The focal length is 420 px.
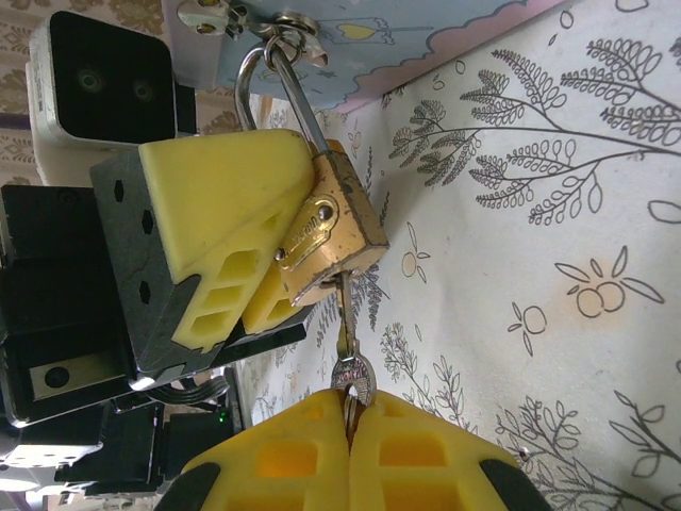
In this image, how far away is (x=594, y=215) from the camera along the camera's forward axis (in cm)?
7.2

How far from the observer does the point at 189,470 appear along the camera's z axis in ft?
0.203

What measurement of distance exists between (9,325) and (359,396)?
0.096 meters

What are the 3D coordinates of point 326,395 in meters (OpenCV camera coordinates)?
(-0.004, 0.029, 0.087)

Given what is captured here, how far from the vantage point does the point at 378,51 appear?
0.393ft

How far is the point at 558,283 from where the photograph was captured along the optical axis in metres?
0.078

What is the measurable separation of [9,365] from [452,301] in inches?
4.75

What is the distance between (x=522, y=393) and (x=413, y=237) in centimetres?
5.8

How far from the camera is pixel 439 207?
11.7 cm

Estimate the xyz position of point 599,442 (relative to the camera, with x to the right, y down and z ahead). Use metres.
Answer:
(0.042, 0.031, 0.068)

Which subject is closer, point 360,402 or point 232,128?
point 360,402

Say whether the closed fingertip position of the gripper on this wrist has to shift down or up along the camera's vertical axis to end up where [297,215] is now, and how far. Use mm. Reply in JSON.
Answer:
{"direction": "up", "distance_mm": 45}

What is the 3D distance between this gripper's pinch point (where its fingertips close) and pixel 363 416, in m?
0.017

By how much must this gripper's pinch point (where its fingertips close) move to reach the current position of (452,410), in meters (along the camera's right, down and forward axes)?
(0.026, 0.003, 0.011)

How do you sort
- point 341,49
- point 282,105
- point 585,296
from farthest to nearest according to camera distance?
point 282,105, point 341,49, point 585,296

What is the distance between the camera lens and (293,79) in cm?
10.7

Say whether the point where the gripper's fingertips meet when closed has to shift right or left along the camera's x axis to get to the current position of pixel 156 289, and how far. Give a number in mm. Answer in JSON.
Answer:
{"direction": "left", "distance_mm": 45}

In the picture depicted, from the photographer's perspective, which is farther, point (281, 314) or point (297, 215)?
point (281, 314)

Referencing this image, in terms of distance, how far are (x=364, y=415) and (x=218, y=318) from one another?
5.5 centimetres

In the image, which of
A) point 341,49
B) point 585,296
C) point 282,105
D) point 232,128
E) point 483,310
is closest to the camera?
point 585,296

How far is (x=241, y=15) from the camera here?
0.345 feet

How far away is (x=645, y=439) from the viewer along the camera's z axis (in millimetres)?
61

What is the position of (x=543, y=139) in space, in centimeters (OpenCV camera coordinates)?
(4.0, -2.3, 8.4)

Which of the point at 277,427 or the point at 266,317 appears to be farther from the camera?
the point at 266,317

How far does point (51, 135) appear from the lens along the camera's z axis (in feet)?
0.459

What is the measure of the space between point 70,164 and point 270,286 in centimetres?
9.3

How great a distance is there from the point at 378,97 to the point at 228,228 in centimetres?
9.8
